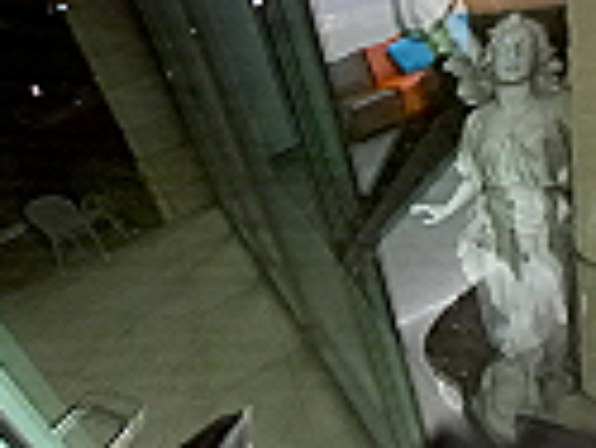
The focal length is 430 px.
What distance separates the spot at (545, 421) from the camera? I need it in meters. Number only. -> 0.09
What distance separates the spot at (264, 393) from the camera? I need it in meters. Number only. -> 2.40
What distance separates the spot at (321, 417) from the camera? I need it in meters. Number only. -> 2.19
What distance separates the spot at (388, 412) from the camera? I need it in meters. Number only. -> 1.53
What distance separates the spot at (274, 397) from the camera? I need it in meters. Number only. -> 2.35
